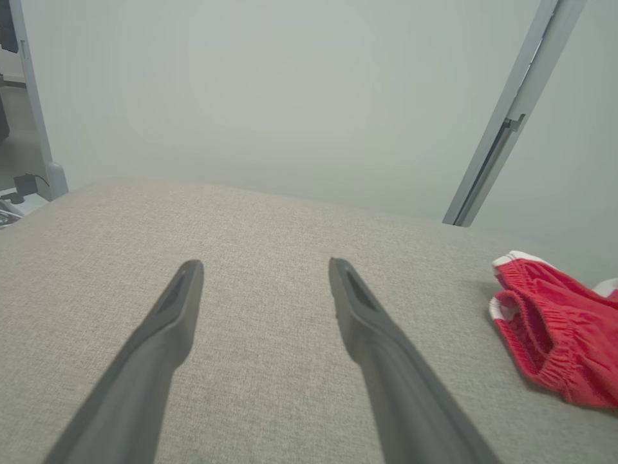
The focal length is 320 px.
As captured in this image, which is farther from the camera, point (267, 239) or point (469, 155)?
point (469, 155)

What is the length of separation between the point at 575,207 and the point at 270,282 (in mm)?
819

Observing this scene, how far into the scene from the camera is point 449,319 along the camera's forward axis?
0.281 metres

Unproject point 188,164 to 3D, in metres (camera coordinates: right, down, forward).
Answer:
(-0.285, -0.161, 0.726)

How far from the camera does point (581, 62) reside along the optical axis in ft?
2.116

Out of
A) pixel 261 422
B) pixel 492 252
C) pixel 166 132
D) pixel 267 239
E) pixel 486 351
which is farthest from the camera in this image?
pixel 166 132

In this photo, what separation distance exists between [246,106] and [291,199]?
313 millimetres

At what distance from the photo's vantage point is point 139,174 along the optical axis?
734mm

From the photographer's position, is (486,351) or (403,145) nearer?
(486,351)

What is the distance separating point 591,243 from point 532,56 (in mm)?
475

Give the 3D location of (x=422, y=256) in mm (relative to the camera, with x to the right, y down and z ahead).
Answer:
(125, 27, 369)

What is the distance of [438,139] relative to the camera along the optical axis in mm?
711

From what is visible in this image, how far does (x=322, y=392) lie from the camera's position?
0.658ft

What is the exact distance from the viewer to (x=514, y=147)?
72.5 centimetres

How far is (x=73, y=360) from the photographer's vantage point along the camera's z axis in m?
0.184

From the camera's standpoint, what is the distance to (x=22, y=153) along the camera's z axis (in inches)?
52.28

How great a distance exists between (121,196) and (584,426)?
1.621ft

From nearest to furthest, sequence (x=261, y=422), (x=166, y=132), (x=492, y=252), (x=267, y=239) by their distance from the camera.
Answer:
(x=261, y=422)
(x=267, y=239)
(x=492, y=252)
(x=166, y=132)

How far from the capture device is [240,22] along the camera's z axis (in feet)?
1.950

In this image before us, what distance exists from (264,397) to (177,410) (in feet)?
0.172

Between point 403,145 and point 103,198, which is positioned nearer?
point 103,198

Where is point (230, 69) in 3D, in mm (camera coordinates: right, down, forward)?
(-158, -328, 633)

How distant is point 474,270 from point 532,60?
528mm
